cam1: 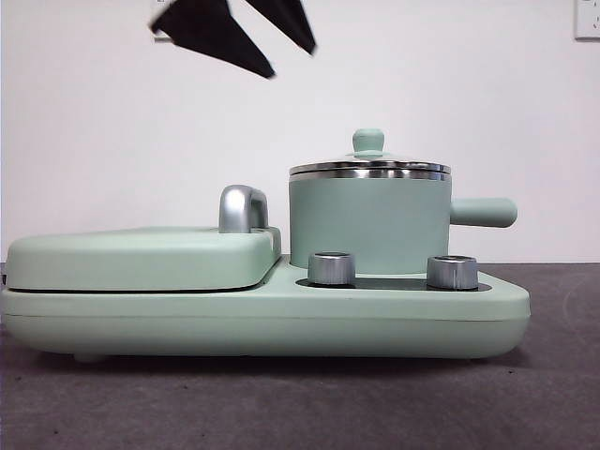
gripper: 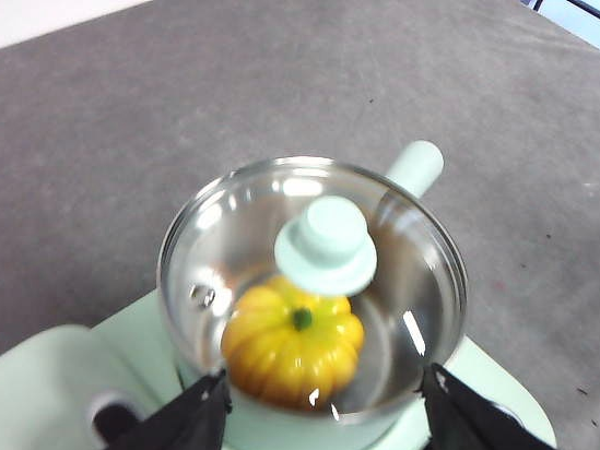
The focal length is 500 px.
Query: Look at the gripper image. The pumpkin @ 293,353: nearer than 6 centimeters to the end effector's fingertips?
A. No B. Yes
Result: A.
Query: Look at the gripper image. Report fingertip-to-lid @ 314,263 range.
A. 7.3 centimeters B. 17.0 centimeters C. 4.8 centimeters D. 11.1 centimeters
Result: D.
